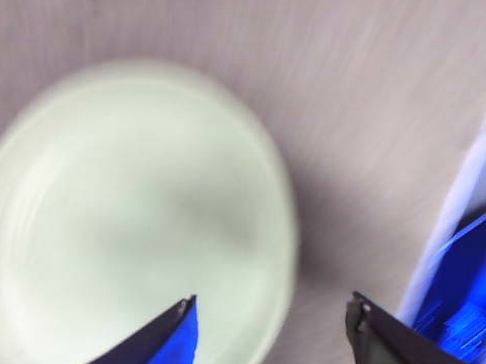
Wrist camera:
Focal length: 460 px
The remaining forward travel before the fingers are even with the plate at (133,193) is 6.5 in.
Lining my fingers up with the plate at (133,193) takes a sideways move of 3.4 in left.
